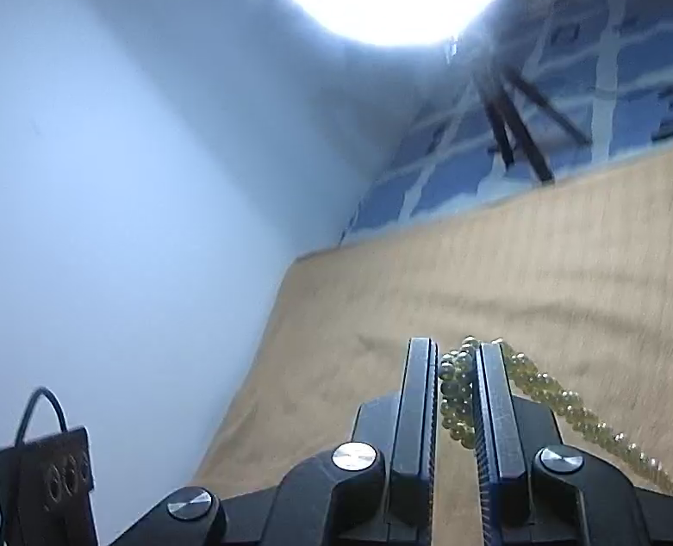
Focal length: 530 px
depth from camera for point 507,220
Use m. roughly 0.54 metres
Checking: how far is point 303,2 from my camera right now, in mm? roughly 511 millimetres
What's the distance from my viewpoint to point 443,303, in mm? roughly 526 millimetres
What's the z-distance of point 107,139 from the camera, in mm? roughly 654 millimetres
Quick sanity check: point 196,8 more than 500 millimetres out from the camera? yes
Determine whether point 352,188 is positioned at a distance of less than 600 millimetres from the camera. no
